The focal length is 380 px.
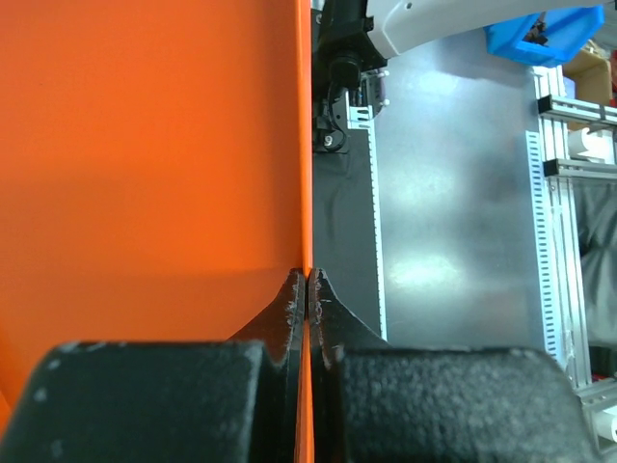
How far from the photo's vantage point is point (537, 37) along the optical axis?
0.679 metres

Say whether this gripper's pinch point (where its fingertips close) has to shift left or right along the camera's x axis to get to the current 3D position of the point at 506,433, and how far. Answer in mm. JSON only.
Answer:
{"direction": "right", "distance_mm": 17}

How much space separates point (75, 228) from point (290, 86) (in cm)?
11.8

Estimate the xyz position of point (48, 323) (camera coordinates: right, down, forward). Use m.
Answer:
(-0.134, 0.045, 0.190)

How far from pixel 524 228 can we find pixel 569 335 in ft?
0.742

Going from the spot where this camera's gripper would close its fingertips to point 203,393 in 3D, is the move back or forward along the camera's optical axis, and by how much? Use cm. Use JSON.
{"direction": "back", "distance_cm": 11.8}

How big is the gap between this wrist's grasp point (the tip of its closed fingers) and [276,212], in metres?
0.032

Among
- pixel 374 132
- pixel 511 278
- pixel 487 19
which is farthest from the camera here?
pixel 511 278

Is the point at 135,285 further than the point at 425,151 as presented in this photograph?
No

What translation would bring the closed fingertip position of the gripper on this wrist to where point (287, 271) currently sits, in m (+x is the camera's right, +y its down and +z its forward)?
(-0.009, -0.001, 0.016)

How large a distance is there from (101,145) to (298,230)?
0.297 feet

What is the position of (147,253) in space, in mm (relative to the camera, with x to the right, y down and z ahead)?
(-76, 9, 173)

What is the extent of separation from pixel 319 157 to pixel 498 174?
0.352 metres

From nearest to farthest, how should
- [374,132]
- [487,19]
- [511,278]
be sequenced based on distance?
1. [487,19]
2. [374,132]
3. [511,278]

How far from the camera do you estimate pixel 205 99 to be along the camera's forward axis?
149 mm

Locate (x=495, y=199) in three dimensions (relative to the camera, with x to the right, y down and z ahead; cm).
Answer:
(31.7, -6.1, 64.7)

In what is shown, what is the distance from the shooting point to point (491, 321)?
0.617 meters

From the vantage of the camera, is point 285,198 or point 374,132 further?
point 374,132

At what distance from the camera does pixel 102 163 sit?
16.1 centimetres

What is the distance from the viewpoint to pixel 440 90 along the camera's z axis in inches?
24.19

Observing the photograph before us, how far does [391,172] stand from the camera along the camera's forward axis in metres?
0.558

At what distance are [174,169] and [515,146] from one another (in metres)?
0.690

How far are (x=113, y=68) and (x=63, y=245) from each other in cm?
8.6

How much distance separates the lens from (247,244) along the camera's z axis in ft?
0.546

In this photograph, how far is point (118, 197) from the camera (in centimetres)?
16.5

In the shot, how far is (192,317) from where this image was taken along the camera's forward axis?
18.2 centimetres

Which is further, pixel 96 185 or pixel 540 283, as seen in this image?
pixel 540 283
